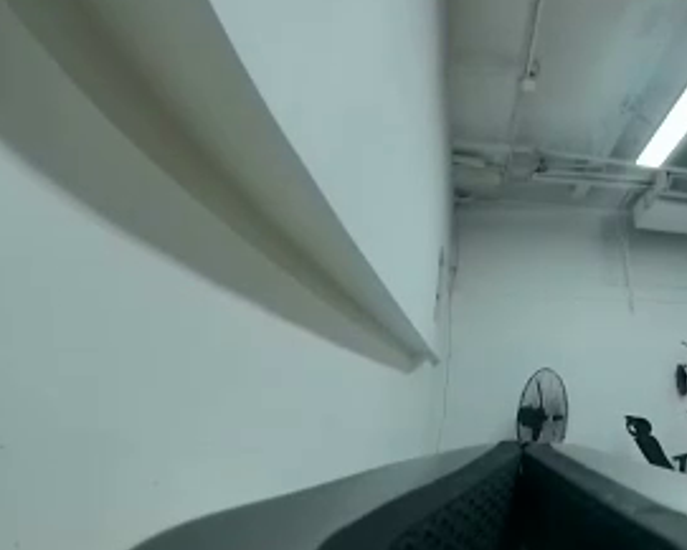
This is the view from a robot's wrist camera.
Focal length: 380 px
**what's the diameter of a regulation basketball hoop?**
18 inches (about 46 cm)

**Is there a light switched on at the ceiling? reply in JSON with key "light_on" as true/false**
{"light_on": true}

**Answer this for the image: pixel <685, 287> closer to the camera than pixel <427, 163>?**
no

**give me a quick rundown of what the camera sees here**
The view is an indoor room with pale walls, and a long ledge-like strip runs diagonally along the wall on the left. A round black-framed fan stands toward the back, with pipes and a bright light overhead. A dark, textured part with paler sides pokes in at the bottom edge.

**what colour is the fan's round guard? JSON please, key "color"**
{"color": "black"}

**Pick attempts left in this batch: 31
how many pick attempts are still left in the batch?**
There are 31 pick attempts left in the batch.

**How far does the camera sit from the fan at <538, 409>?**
264 cm

